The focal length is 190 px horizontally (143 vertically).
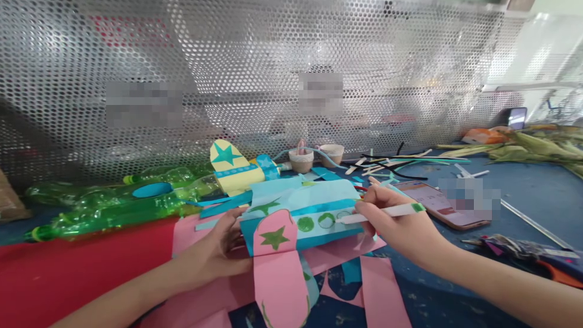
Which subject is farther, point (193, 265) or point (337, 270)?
point (337, 270)

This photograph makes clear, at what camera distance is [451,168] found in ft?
1.585

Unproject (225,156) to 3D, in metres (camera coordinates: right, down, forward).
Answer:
(-0.159, -0.024, 0.478)

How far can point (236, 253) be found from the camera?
26.4cm

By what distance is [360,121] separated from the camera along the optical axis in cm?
75.5

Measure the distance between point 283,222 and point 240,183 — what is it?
25.8 cm

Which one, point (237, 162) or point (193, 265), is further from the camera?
point (237, 162)

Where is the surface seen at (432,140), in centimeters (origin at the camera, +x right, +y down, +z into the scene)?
(52.5, -11.5, 65.9)

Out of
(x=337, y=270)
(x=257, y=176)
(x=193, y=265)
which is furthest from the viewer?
(x=257, y=176)

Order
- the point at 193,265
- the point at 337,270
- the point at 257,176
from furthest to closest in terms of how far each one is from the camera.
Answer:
the point at 257,176
the point at 337,270
the point at 193,265

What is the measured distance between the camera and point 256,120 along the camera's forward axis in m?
1.087

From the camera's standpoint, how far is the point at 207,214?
1.197 ft

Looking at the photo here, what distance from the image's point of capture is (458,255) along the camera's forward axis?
0.484 feet

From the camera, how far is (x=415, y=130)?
0.653 meters

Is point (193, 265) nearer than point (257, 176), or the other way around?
point (193, 265)

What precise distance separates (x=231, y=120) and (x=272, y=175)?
845mm

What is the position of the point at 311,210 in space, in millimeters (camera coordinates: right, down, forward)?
(28, 87, 257)

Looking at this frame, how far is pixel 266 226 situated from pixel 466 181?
0.424 meters

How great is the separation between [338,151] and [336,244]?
336mm

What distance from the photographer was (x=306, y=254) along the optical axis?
0.248 meters

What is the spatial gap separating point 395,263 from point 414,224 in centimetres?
10.7

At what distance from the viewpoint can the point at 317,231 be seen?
229 mm

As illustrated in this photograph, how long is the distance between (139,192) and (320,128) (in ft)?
2.242
